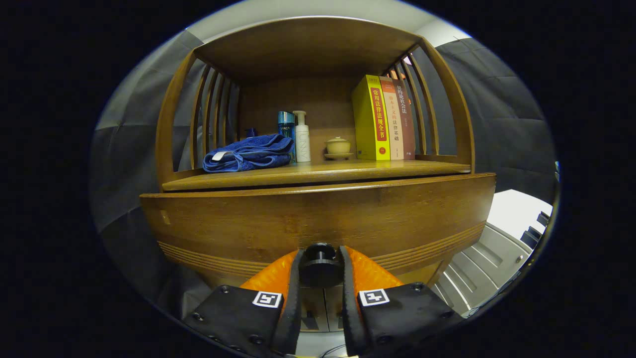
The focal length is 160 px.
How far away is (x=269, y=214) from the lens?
0.528 ft

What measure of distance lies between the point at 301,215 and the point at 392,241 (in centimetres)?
11.6

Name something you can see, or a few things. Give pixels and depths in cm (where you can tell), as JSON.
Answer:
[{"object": "countertop", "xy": [318, 171]}, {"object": "folded blue towel", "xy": [248, 154], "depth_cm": 27.8}, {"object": "small lidded cup", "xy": [339, 145], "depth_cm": 46.2}, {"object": "drawer", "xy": [318, 218], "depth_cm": 16.4}, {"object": "white pump bottle", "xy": [301, 136], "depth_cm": 48.6}]

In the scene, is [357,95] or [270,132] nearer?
[357,95]

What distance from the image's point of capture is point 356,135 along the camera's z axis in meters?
0.526

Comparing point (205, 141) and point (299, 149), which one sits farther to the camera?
point (299, 149)

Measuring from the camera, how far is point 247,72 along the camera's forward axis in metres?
0.379

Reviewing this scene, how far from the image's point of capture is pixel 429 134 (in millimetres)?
336

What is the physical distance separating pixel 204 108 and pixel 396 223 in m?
0.510

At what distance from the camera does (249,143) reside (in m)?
0.311

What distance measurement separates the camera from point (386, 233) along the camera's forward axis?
17.3cm

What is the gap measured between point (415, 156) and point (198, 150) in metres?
0.568

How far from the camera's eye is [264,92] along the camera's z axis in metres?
0.490

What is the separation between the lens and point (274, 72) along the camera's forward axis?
0.424 m

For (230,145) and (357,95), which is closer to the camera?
(230,145)

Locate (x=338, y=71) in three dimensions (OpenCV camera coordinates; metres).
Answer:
(0.058, -0.478, 0.454)

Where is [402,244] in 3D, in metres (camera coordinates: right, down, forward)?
(0.101, 0.086, 0.176)

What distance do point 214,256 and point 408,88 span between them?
632mm
